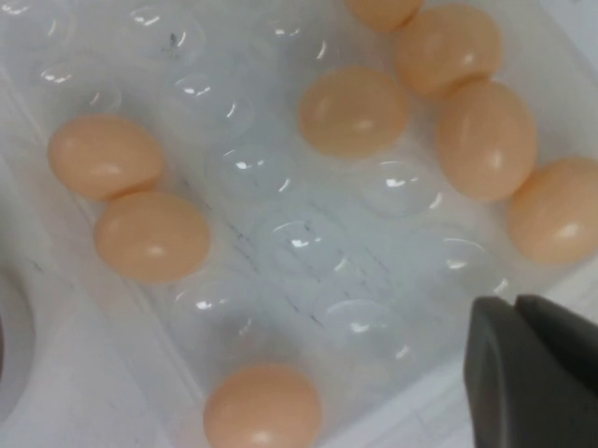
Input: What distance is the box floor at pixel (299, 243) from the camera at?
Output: 294mm
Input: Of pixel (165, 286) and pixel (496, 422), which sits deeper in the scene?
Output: Pixel (165, 286)
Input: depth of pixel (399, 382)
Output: 280mm
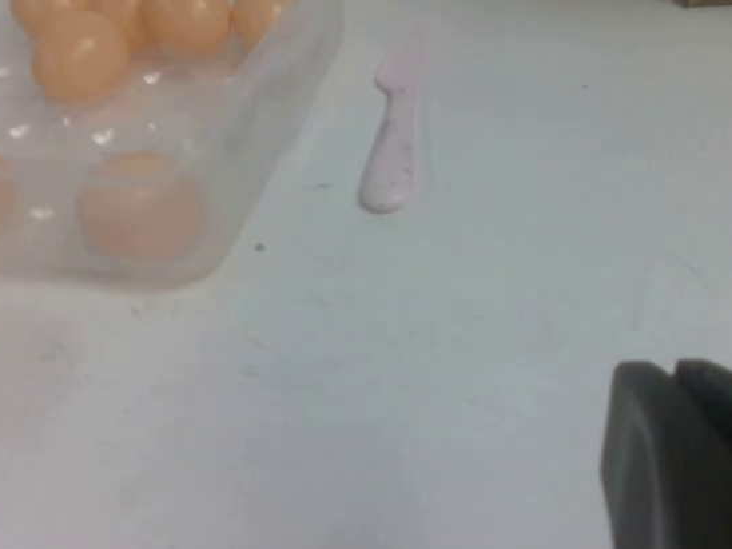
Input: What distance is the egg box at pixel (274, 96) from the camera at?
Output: 368mm
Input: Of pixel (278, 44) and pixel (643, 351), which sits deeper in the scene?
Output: Pixel (278, 44)
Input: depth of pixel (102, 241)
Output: 318mm
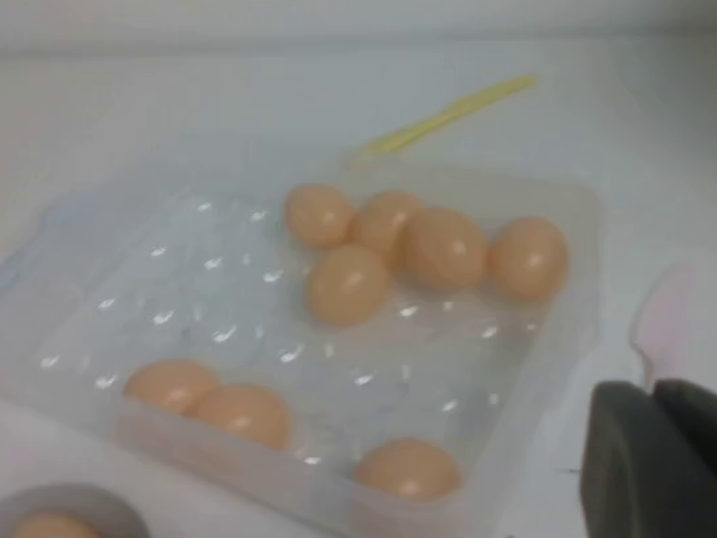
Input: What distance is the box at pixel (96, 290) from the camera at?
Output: 552mm
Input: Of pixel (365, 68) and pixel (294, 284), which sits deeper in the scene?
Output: Pixel (365, 68)
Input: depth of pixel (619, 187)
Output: 533mm
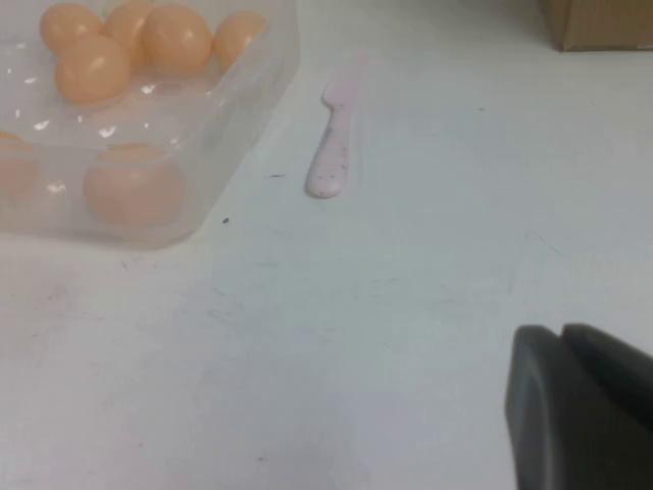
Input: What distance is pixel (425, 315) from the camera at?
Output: 280mm
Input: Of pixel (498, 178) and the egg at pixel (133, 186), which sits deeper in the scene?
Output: Pixel (498, 178)
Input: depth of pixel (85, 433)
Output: 252mm
